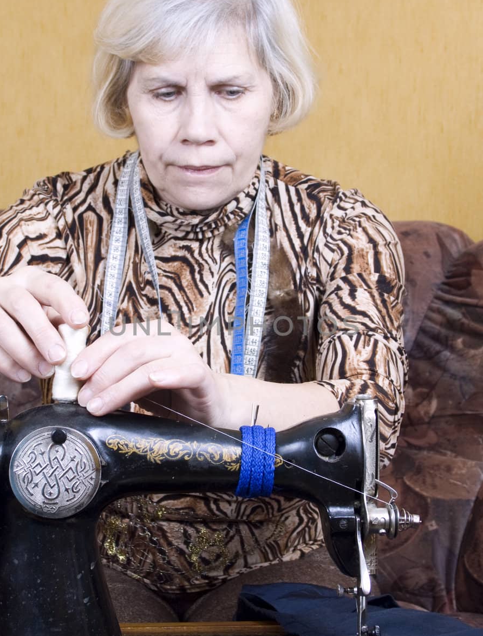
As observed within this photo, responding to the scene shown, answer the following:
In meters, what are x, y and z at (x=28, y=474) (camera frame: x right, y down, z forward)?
(-0.20, 0.14, 0.88)

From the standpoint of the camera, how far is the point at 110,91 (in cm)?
148

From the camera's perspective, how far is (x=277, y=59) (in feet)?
4.67

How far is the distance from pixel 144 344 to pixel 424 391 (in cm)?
114

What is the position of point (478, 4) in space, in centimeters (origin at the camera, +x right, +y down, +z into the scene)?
(58, -77, 236)

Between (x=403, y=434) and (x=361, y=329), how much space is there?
72 cm

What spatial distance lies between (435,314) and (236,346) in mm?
754

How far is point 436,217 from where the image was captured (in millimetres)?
2454

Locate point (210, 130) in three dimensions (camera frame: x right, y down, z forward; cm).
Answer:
(-4, -26, 133)

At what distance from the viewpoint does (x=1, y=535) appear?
906 mm

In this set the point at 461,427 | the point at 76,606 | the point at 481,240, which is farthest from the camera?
the point at 481,240

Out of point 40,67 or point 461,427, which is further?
point 40,67

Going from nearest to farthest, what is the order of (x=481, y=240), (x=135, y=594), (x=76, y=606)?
1. (x=76, y=606)
2. (x=135, y=594)
3. (x=481, y=240)

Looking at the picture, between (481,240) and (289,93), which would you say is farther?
(481,240)

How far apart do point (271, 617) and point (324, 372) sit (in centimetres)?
39

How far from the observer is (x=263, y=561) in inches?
54.7

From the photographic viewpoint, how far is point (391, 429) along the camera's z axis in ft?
4.14

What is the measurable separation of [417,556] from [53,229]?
954 millimetres

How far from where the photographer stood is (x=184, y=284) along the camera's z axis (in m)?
1.45

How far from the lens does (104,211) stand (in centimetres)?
150

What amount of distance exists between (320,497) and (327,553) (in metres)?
0.51

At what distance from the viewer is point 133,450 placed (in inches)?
35.8

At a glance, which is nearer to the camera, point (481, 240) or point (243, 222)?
point (243, 222)
